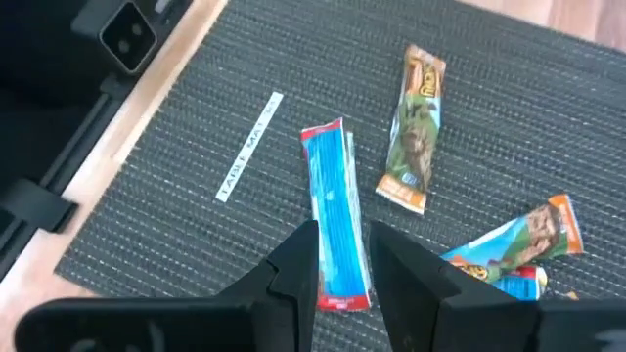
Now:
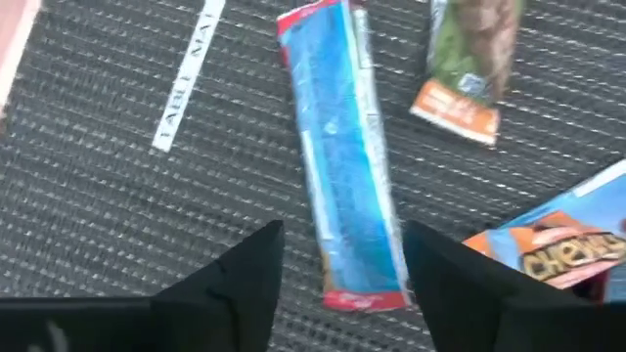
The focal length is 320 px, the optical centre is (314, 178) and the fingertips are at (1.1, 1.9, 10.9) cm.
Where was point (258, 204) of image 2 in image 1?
[279, 240]
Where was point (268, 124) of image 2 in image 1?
[290, 191]
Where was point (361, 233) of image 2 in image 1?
[343, 258]
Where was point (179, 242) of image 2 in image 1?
[225, 260]
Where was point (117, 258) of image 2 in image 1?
[180, 268]
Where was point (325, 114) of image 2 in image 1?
[326, 188]
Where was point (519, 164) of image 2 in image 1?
[439, 228]
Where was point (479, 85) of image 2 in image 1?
[413, 180]
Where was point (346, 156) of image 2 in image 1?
[337, 213]
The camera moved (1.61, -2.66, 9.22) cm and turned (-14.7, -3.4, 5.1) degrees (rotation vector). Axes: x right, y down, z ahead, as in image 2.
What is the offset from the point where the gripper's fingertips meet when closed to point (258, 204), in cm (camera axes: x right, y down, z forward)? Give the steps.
Match in image 1: (279, 240)
Lens distortion: small
With the camera's turn undone = (279, 240) rotated by (14.7, 3.4, -5.1) degrees = (301, 159)
Shift in y = 159 - 204 = -45 px
Pixels from centre = 159 - 178 = -19 px
Depth = (focal length * move down - pixels from centre * move ahead) / shift = (320 * (-2.66) - (-19) * 9.22) / (-45) = (-851.2 - (-175.18)) / (-45) = -676.02 / (-45) = 15.0 cm
Right of the camera = (x - centre x) * depth / focal length = (258 - 314) * 15.0 / 320 = -2.6 cm
Down from the camera = (y - centre y) * depth / focal length = (204 - 178) * 15.0 / 320 = 1.2 cm
Offset = (right, down, depth) - fingertips = (-2.6, 1.2, 15.0) - (1.1, 1.9, 10.9) = (-3.7, -0.7, 4.1) cm
If I closed now, would that point be between the fingertips? no
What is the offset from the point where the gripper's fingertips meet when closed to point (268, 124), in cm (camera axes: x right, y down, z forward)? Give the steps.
Match in image 1: (290, 191)
Lens distortion: small
With the camera's turn undone = (290, 191) rotated by (14.7, 3.4, -5.1) degrees = (306, 109)
Shift in x = 306 - 268 = 38 px
Pixels from centre = 306 - 314 = -8 px
Depth = (focal length * move right - pixels from centre * move ahead) / shift = (320 * 1.61 - (-8) * 9.22) / 38 = (515.2 - (-73.76)) / 38 = 588.96 / 38 = 15.5 cm
Right of the camera = (x - centre x) * depth / focal length = (268 - 314) * 15.5 / 320 = -2.2 cm
Down from the camera = (y - centre y) * depth / focal length = (124 - 178) * 15.5 / 320 = -2.6 cm
Offset = (right, down, depth) - fingertips = (-2.2, -2.6, 15.5) - (1.1, 1.9, 10.9) = (-3.3, -4.5, 4.6) cm
If I closed now, would that point be between the fingertips? no
